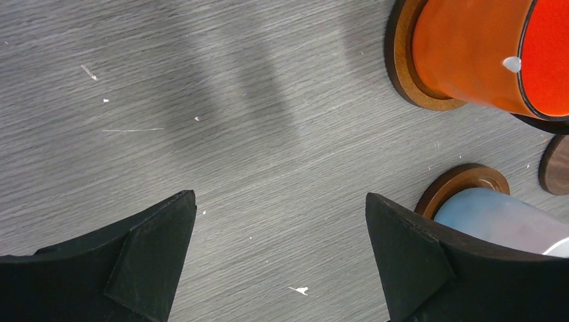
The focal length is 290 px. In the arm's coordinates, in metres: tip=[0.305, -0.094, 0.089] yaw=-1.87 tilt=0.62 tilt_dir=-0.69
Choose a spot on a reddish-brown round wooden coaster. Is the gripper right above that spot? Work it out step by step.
Reddish-brown round wooden coaster: pixel (469, 176)
Going straight down, the gripper lands at: (254, 157)
Error right in the image ≈ 0.201 m
Error up in the image ≈ -0.032 m
Image right, in the arm's axes = (cos(yaw), sin(yaw)) = (cos(-1.87), sin(-1.87)) = (-0.295, -0.956)
Image up, in the arm's axes = (-sin(yaw), cos(yaw)) = (0.956, -0.295)
Move = error right × image right + error up × image up = 0.201 × (-0.295, -0.956) + (-0.032) × (0.956, -0.295) = (-0.090, -0.183) m
Target = tip + move = (0.305, -0.094) + (-0.090, -0.183) = (0.215, -0.277) m
Distance to move = √((-0.090)² + (-0.183)²) = 0.204 m
Lined up (within 0.02 m)? 0.204 ≥ 0.02, so no
